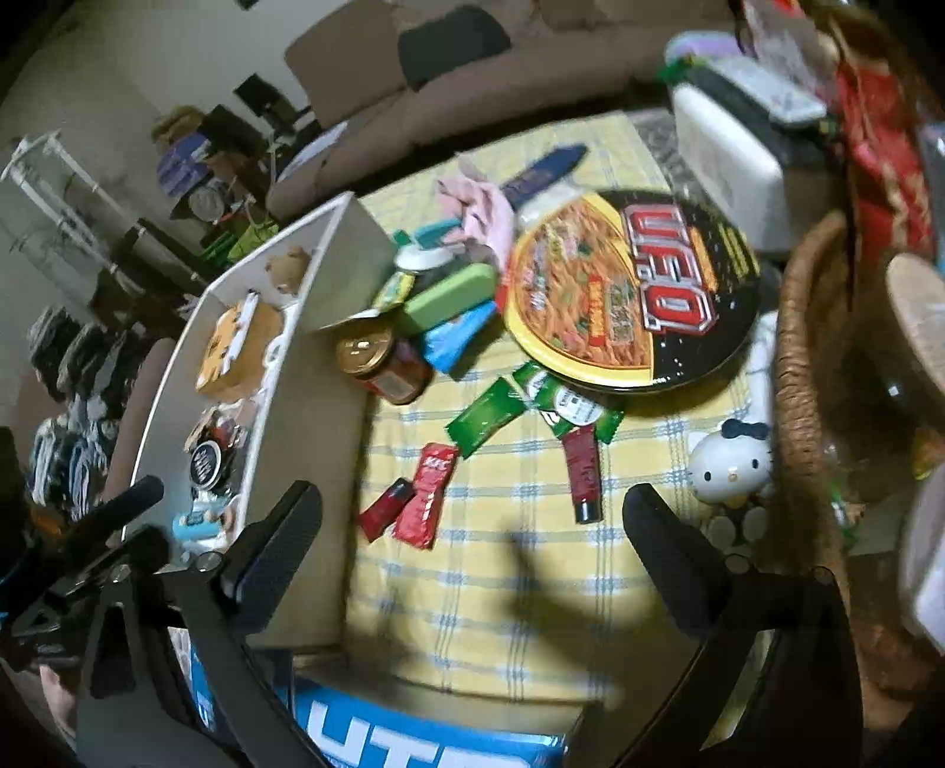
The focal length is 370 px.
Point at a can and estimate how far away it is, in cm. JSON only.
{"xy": [385, 364], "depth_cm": 25.6}
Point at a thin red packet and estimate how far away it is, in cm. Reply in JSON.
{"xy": [418, 521], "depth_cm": 23.3}
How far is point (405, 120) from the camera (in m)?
0.831
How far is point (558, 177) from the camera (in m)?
0.341
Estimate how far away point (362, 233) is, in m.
0.335
